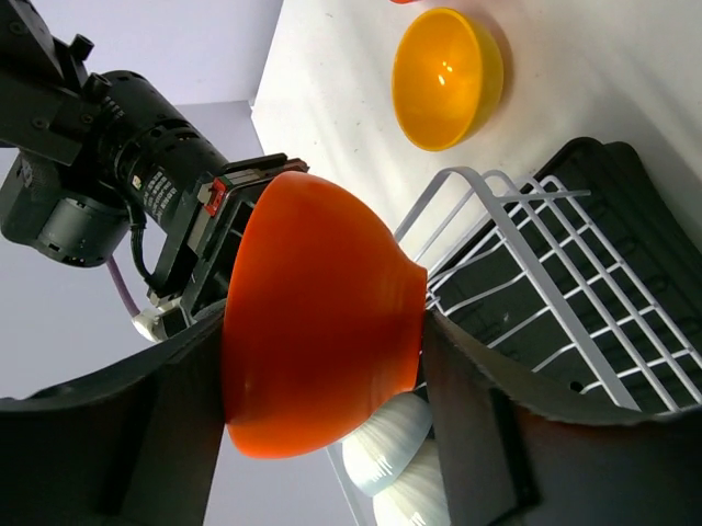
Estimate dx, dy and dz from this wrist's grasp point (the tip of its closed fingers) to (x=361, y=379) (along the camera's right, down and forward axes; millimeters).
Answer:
(10, 18, -17)

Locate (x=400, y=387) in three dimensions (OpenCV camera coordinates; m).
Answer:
(0.018, 0.042, 0.147)

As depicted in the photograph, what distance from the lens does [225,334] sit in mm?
123

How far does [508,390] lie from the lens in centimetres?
7.8

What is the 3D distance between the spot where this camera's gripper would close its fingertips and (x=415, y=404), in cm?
32.6

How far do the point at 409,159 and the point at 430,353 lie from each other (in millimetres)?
392

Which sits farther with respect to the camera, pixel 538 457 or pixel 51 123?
pixel 51 123

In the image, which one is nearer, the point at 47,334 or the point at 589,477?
the point at 589,477

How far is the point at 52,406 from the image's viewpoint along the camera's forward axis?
0.203ft

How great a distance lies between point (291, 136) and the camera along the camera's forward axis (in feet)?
2.46

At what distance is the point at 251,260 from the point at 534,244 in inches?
9.86

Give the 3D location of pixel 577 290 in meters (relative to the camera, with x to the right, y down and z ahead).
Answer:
(0.154, 0.017, 0.288)

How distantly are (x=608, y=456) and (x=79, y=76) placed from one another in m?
0.29

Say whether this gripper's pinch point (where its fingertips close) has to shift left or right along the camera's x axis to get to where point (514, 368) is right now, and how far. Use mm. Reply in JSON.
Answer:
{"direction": "right", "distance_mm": 42}

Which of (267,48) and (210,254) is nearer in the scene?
(210,254)

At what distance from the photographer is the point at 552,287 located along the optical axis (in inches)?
8.06

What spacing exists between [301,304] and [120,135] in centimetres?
18.2

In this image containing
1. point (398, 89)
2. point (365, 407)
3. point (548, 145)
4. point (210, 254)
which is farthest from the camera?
point (398, 89)

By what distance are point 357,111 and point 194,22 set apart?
0.35 m

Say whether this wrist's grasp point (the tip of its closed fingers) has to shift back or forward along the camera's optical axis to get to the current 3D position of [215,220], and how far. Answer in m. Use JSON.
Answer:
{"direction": "forward", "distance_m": 0.062}

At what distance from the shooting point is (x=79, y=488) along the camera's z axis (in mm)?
63

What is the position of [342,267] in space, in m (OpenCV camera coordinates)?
(-0.002, 0.001, 0.130)

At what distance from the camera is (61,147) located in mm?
217

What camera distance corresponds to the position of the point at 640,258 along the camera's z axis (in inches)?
10.19

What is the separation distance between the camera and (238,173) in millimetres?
213

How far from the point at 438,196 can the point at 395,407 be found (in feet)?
0.74

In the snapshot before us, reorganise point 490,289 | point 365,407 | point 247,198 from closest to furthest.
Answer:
point 365,407 → point 247,198 → point 490,289
